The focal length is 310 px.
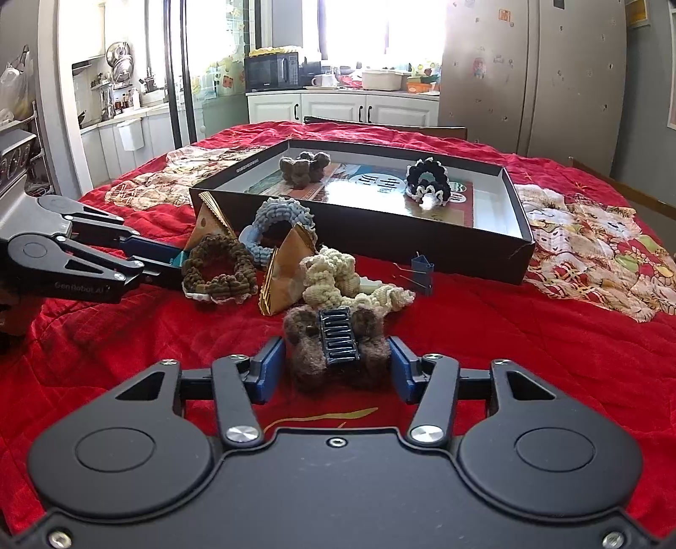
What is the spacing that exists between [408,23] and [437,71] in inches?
20.63

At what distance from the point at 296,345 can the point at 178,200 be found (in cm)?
31.3

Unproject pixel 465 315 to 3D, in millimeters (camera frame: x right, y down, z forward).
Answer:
(87, 33, 197)

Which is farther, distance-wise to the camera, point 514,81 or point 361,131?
point 514,81

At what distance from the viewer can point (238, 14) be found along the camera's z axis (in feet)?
5.727

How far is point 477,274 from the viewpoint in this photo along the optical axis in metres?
0.227

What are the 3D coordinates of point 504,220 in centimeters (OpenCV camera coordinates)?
(17.5, -4.8, 29.3)

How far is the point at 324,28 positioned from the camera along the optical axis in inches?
75.67

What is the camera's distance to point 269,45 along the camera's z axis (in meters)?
2.038

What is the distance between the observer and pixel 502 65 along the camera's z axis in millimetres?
1025

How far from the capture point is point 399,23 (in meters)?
1.707

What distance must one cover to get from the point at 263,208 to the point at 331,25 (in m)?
2.430

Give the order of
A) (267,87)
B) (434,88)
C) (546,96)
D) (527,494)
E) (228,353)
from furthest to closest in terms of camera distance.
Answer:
(267,87)
(434,88)
(546,96)
(228,353)
(527,494)

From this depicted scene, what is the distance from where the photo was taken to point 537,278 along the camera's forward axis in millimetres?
226

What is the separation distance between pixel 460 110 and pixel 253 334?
1426mm

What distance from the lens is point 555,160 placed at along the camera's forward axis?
113.0 cm

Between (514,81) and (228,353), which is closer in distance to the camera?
(228,353)

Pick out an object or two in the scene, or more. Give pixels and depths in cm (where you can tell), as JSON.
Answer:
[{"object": "cream scrunchie", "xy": [333, 274], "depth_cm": 18.9}, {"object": "red quilt", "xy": [507, 337], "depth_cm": 17.8}, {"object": "black-and-white scrunchie", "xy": [426, 182]}, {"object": "black box", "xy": [380, 240], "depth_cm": 24.4}, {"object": "dark blue binder clip", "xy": [422, 269], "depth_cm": 21.2}]
